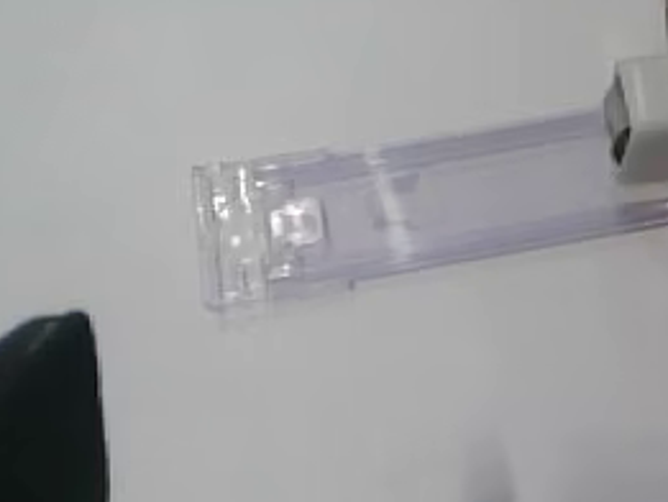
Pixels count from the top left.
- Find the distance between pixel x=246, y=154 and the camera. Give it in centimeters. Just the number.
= 33.7
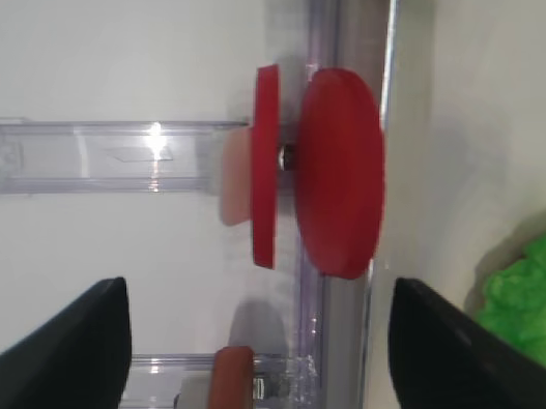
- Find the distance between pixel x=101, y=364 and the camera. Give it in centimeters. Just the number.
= 10.1
